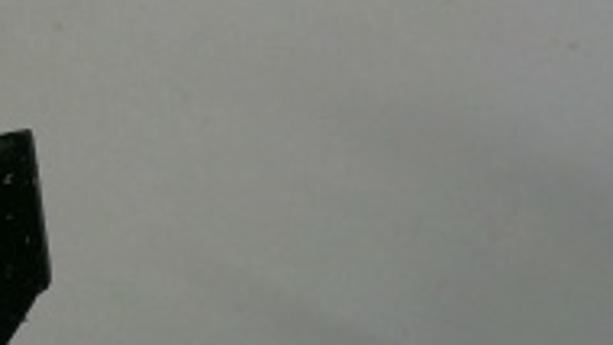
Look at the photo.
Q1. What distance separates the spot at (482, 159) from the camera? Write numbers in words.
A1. nineteen centimetres

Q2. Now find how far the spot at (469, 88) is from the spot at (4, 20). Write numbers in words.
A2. fifteen centimetres

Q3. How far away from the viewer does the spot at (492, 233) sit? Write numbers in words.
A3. seventeen centimetres

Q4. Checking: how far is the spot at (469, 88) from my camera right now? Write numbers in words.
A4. twenty centimetres

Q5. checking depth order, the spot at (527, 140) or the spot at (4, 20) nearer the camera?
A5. the spot at (527, 140)

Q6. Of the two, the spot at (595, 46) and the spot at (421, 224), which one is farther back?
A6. the spot at (595, 46)

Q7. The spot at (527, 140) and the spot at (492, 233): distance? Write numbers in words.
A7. three centimetres

